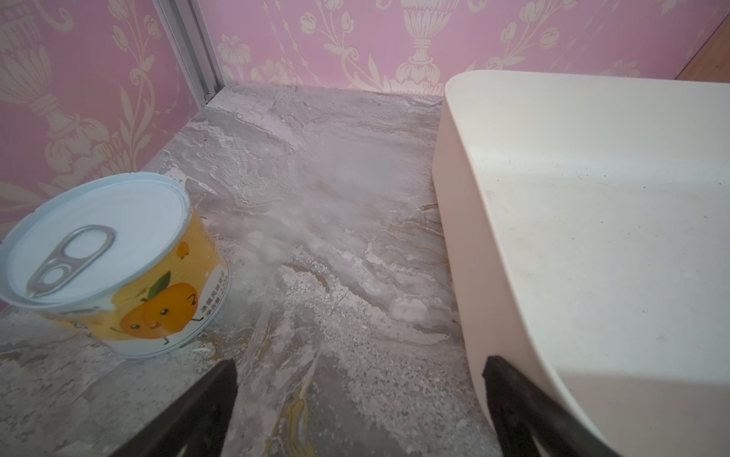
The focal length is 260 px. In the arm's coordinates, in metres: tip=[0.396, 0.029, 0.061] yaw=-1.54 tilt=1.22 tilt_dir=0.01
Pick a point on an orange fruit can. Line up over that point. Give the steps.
Orange fruit can: at (118, 269)
Spot straight below the gripper: (357, 400)
Gap right in the image ≈ -0.104 m
Gap up in the image ≈ 0.033 m
Image right, in the arm's axes = (cos(yaw), sin(yaw)) = (cos(-1.54), sin(-1.54)) = (0.031, -1.000)
Image up, in the arm's axes = (-sin(yaw), cos(yaw)) = (1.000, 0.031)
Move = gap right · image right + gap up · image up = -0.104 · (0.031, -1.000) + 0.033 · (1.000, 0.031) = (0.030, 0.105) m
Target = tip + move = (0.396, 0.029) + (0.030, 0.105) = (0.426, 0.134) m
Length of the move = √(0.030² + 0.105²) = 0.109 m
Already lined up (within 0.02 m)? 0.109 ≥ 0.02, so no
